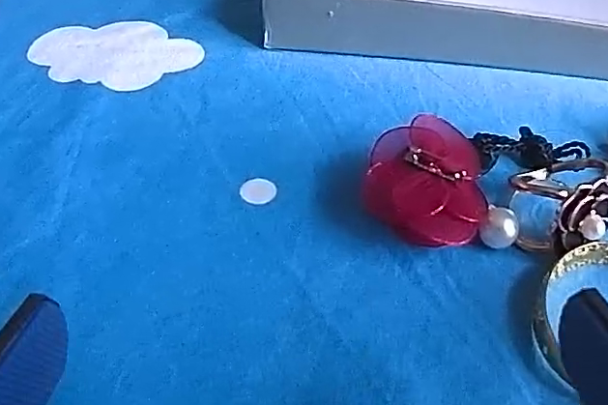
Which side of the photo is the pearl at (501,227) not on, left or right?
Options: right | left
left

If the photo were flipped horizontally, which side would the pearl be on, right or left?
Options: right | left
left

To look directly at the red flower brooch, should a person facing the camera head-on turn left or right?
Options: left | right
left

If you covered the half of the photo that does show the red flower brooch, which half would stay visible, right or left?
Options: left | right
left

